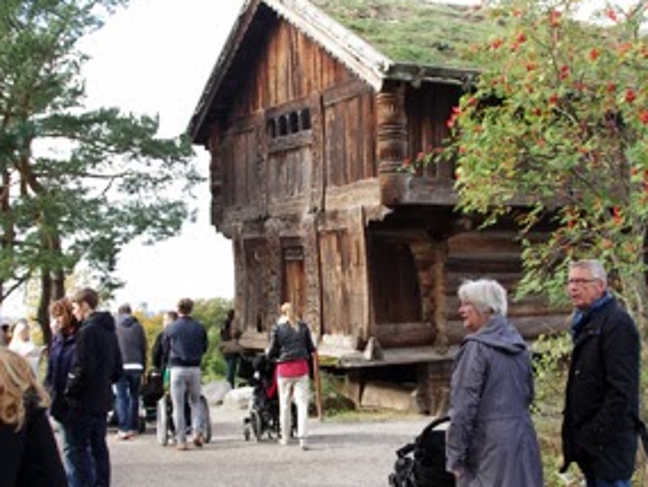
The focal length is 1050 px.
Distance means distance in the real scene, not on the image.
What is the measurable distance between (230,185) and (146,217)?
277 cm

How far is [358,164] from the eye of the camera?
19449 mm

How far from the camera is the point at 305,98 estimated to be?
21.1 metres

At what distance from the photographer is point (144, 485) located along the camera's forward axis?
11375 millimetres

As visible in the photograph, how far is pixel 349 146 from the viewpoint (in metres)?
19.8

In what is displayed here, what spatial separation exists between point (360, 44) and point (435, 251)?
4.37m

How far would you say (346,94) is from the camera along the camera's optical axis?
19763 mm

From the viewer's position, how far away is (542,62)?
1046cm

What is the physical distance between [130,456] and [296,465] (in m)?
2.45

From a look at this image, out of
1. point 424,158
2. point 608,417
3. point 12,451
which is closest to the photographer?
point 12,451

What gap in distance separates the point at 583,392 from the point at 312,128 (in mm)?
15129

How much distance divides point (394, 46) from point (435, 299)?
4854mm

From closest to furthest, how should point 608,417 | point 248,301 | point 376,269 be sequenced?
1. point 608,417
2. point 376,269
3. point 248,301

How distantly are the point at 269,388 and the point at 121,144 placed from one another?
12.5 m

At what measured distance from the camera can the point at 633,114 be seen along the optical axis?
978 centimetres

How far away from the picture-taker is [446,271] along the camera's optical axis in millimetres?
20170

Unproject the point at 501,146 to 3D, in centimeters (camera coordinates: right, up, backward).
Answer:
(182, 99, -1077)

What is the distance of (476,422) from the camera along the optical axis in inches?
243

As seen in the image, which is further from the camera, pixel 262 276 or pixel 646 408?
pixel 262 276

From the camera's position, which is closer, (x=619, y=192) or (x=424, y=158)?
(x=619, y=192)

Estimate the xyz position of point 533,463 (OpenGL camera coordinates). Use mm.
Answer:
(1214, -1273, -6100)

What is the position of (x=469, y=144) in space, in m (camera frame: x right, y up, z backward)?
(1.50, 1.02, -10.82)
